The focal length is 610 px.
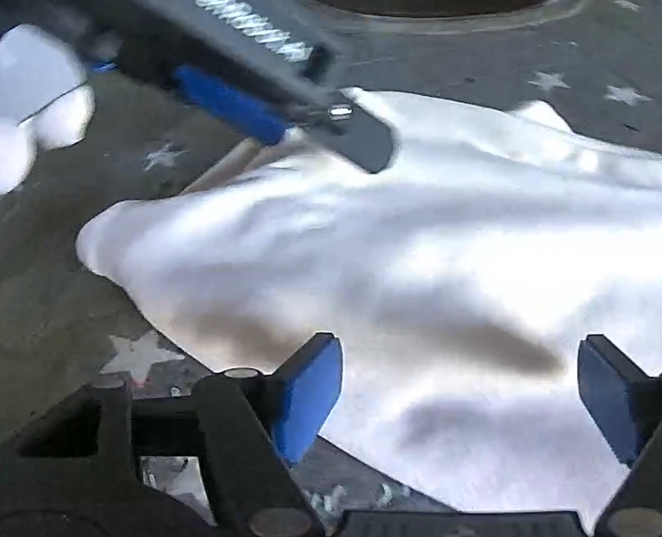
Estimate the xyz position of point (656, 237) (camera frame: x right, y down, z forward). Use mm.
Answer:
(108, -9, 182)

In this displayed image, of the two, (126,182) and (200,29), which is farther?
(126,182)

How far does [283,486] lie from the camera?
0.224 ft

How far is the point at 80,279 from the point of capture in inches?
9.47

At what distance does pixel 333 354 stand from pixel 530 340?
0.240ft

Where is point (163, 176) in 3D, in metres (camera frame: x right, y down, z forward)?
(-0.084, -0.043, 0.290)

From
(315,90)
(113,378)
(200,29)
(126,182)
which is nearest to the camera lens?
(200,29)

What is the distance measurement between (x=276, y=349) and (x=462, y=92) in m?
0.204

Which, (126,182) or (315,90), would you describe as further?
(126,182)

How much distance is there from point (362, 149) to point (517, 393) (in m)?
0.089

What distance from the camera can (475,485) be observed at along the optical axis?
149mm

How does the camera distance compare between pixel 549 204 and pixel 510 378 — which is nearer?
pixel 510 378

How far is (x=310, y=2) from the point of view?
0.467 meters

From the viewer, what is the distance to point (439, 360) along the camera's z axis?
0.572 ft

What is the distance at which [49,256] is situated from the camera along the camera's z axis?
0.254 meters

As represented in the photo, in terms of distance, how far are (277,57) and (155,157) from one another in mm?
180

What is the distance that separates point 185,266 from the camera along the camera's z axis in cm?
20.3

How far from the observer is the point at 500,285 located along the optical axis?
0.183 metres

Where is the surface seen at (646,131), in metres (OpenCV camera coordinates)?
(0.162, -0.070, 0.279)

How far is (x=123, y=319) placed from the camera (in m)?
0.221

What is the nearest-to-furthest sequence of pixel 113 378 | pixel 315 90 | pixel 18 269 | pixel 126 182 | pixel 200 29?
pixel 200 29 → pixel 315 90 → pixel 113 378 → pixel 18 269 → pixel 126 182

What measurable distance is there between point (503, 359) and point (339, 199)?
0.279ft

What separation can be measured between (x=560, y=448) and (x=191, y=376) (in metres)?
0.119
